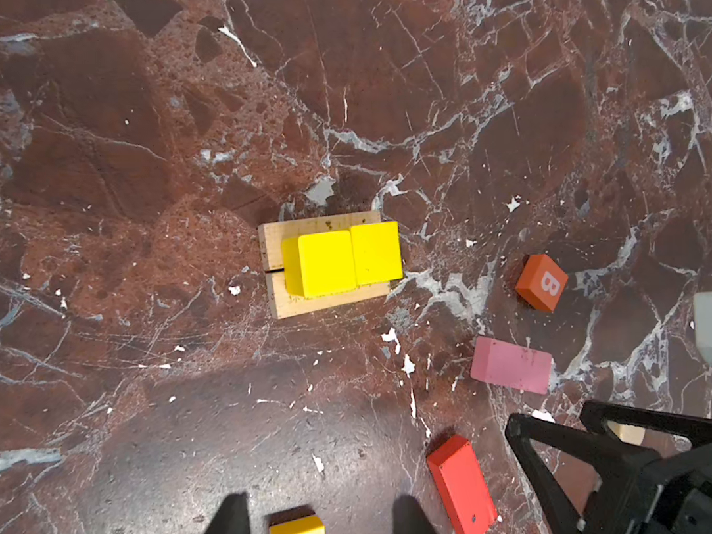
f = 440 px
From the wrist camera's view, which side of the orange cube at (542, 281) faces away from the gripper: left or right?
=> Right.
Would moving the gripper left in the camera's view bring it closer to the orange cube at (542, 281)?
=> No.
